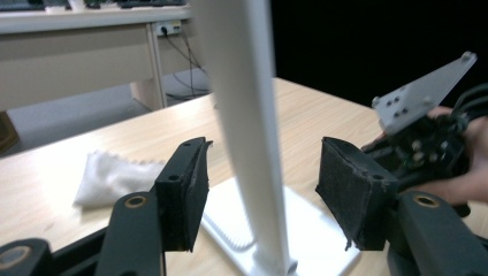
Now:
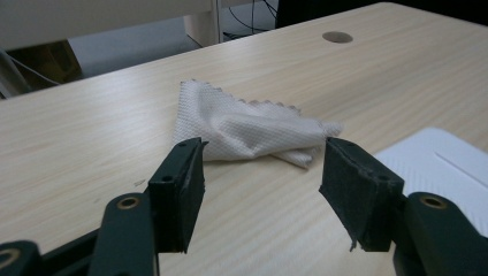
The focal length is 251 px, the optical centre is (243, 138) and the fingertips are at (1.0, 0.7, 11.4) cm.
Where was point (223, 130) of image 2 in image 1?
[114, 184]
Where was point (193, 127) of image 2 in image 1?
[90, 185]
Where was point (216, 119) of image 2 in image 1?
[110, 177]
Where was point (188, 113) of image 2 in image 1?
[88, 176]
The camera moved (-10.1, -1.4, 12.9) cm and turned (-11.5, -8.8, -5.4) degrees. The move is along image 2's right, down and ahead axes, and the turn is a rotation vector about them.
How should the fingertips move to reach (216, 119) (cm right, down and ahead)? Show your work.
Same point in image 1: (110, 177)
Lens distortion: small
Corrected for the turn = (110, 177) rotated by (11.5, 8.8, 5.4) degrees = (156, 115)
Parallax in x = 156 - 216 = -60 px
Pixels from centre = 156 - 243 = -87 px
Depth = (focal length × move right - pixels from centre × move ahead) / parallax = (251 × (-10.1) - (-87) × 12.9) / (-60) = (-2535.1 - (-1122.3)) / (-60) = -1412.8 / (-60) = 23.5 cm
Right of the camera = (x - centre x) × depth / focal length = (216 - 243) × 23.5 / 251 = -2.5 cm
Down from the camera = (y - centre y) × depth / focal length = (119 - 138) × 23.5 / 251 = -1.8 cm
From the fingertips = (right, down, depth) - fingertips = (-2.5, -1.8, 23.5) - (1.0, 0.7, 11.4) = (-3.5, -2.5, 12.1) cm
Would the fingertips close on that exact spot? no
